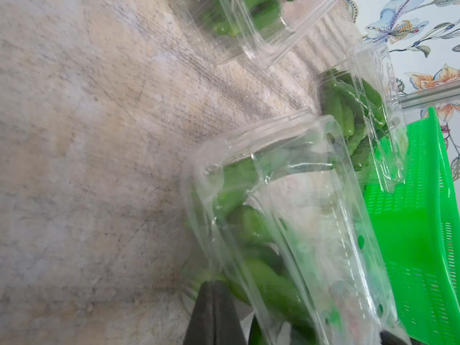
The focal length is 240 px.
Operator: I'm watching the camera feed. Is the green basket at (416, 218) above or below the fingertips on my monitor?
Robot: Above
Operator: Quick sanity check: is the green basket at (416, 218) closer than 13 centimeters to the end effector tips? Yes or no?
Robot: No
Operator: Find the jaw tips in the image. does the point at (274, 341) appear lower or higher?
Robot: Lower
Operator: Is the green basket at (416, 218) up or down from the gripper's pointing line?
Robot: Down
